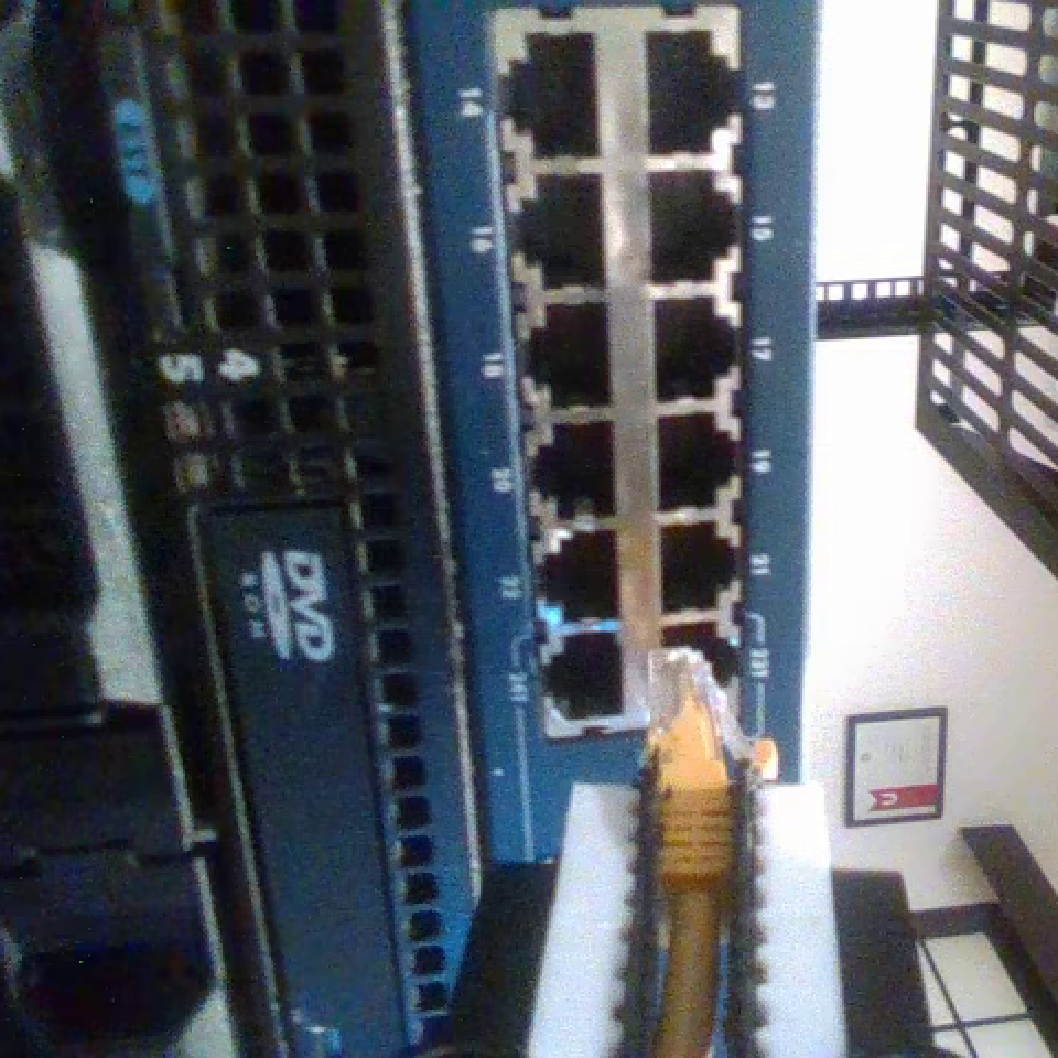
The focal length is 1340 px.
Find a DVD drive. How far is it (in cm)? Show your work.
Position in the image: (318, 728)
Edge pixels: (245, 790), (376, 771)
Span in the image = √((376 − 245)² + (790 − 771)²) = 132 px
Real span ≈ 1.5 cm
Depth = focal length × real span ÷ span in the image = 1340 × 1.5 ÷ 132 = 15.2 cm
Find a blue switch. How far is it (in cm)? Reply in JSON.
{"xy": [768, 333], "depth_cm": 16.1}
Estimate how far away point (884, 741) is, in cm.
449.6
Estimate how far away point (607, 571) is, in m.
0.169
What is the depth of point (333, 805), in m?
0.161
